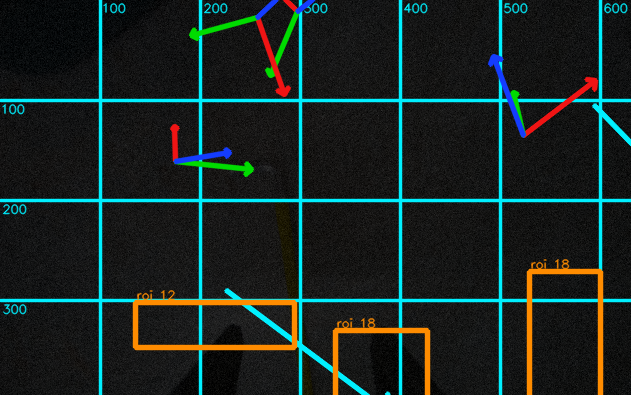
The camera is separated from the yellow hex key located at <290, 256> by 6.1 inches.
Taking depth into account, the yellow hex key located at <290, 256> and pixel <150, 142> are 5.0 inches apart.
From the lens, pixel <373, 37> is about 6.1 inches away.
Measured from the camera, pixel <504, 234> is 6.3 inches away.
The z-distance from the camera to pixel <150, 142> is 6.3 inches.
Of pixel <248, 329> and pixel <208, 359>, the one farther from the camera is pixel <248, 329>.
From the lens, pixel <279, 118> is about 6.2 inches away.
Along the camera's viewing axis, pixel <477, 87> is 6.1 inches out.
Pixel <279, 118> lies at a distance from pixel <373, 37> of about 3.3 inches.
